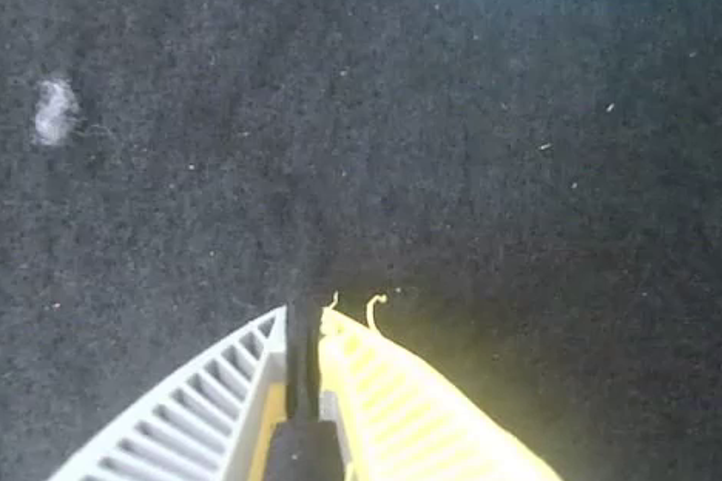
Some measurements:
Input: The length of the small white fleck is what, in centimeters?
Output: Maybe 1.5 cm.
